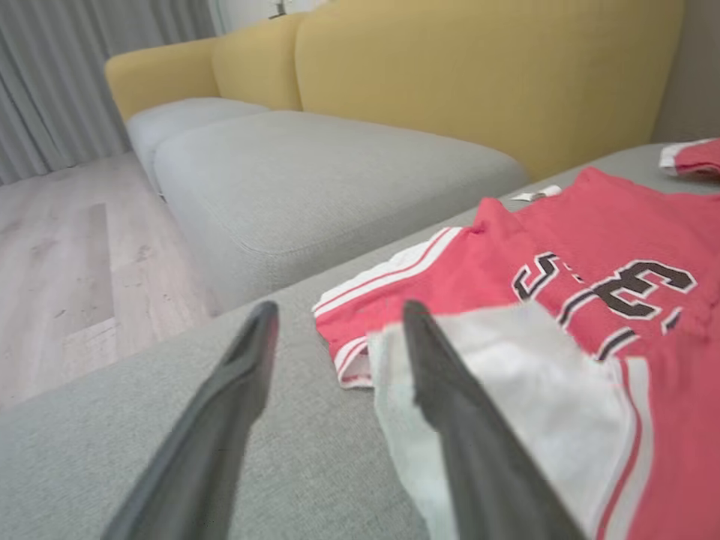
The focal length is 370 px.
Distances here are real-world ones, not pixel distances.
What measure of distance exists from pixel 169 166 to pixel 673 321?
43.96 inches

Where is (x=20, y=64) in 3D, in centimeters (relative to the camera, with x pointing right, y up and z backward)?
(-230.6, 140.6, -230.1)

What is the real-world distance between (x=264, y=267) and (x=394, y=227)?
19.4 cm

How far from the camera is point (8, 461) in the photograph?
0.678ft

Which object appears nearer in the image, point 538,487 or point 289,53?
point 538,487

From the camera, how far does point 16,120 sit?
2.392 m

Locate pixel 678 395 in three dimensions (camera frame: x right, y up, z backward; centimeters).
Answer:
(14.7, -5.8, -16.8)

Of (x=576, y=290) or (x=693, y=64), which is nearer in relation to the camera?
(x=576, y=290)

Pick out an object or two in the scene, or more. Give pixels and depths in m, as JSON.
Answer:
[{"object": "jersey", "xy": [706, 390], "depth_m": 0.170}]

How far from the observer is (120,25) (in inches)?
100.10

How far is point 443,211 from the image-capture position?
0.579m

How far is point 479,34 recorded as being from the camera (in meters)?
0.723

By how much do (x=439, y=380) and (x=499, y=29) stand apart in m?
0.803

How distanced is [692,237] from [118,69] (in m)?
2.657

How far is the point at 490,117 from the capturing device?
0.761m

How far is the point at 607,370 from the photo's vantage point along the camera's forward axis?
0.583 feet

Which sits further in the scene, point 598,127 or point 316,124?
point 316,124

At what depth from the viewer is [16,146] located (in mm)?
2443
